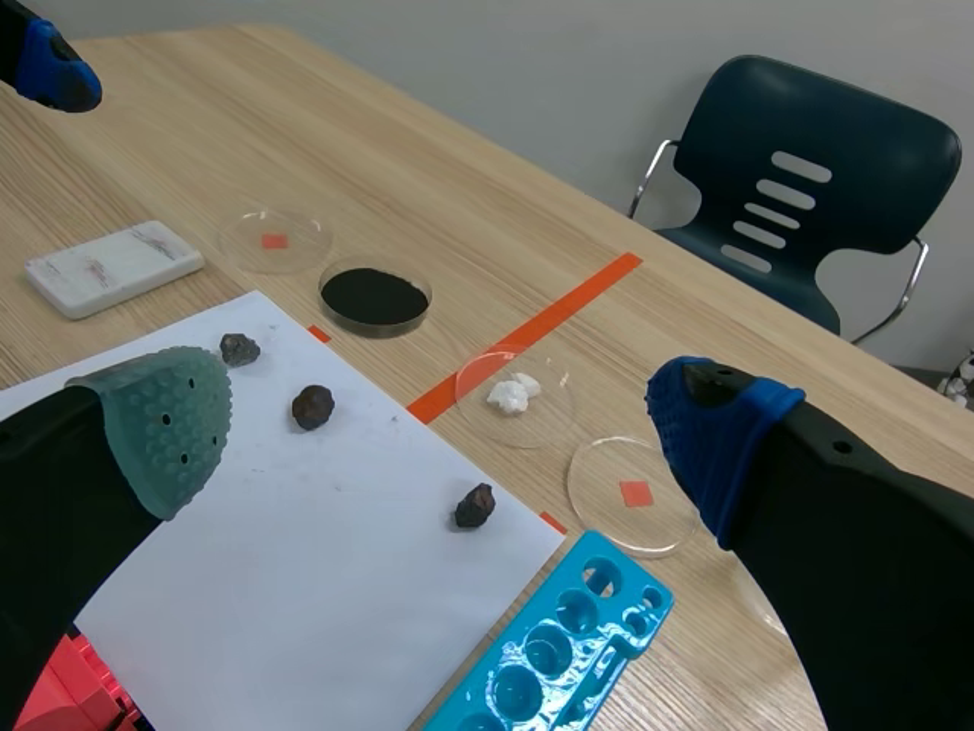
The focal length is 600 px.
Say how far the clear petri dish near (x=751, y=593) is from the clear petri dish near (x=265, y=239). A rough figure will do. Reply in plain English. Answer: Straight line: 457mm.
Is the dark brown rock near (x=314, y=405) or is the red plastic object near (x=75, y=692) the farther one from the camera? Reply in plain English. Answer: That would be the dark brown rock.
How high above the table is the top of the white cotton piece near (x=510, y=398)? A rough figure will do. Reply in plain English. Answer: It reaches 17mm.
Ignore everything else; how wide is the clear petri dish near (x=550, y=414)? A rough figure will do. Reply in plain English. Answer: Close to 89mm.
